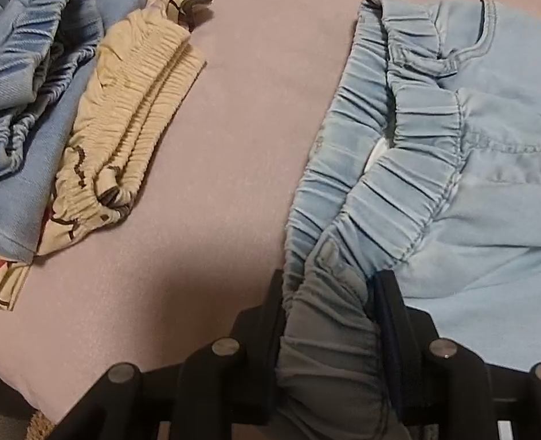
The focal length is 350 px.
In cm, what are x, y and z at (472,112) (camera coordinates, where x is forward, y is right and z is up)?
(13.8, 9.3, 5.0)

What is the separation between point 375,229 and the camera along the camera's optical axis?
0.402ft

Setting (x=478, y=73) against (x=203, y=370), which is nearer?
(x=203, y=370)

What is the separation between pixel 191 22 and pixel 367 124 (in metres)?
0.144

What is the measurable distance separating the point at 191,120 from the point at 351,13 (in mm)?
127

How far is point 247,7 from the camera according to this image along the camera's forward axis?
8.19 inches

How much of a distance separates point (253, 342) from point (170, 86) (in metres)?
0.143

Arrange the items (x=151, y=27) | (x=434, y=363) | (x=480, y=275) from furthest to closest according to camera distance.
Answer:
(x=151, y=27) → (x=480, y=275) → (x=434, y=363)

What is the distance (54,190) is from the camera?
5.55 inches

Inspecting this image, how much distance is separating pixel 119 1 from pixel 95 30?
34 millimetres

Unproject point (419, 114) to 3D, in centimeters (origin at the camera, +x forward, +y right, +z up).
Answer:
(13.8, 6.4, 4.6)

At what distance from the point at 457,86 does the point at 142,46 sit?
0.165m

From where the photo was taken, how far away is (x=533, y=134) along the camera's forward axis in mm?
134

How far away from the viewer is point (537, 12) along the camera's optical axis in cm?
20.2

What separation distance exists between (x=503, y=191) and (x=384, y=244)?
0.056m

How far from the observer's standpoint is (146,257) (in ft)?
0.469

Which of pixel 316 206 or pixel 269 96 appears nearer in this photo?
pixel 316 206

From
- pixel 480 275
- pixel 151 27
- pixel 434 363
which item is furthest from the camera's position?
pixel 151 27

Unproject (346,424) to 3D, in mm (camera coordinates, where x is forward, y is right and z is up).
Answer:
(91, 20, -62)

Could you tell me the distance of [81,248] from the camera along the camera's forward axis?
147mm

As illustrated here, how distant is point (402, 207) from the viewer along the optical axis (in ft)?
0.405

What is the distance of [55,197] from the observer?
14.1 centimetres

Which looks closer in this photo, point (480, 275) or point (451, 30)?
point (480, 275)
